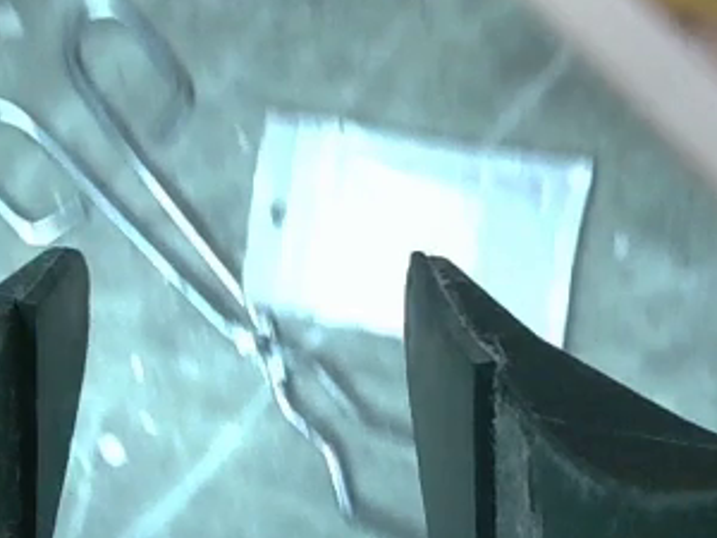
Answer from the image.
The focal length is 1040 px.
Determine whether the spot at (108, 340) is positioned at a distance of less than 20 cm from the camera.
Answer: No
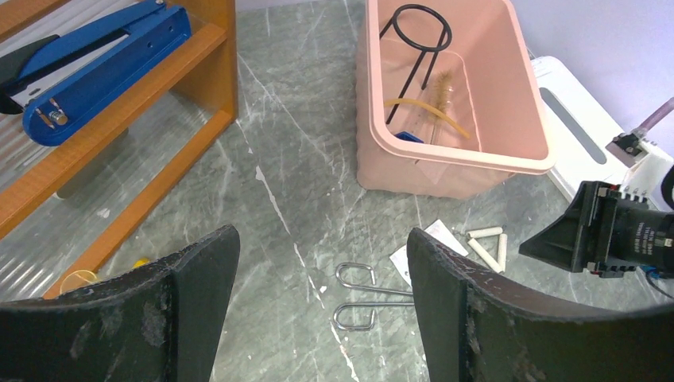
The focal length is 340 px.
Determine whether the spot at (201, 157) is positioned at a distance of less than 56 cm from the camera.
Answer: Yes
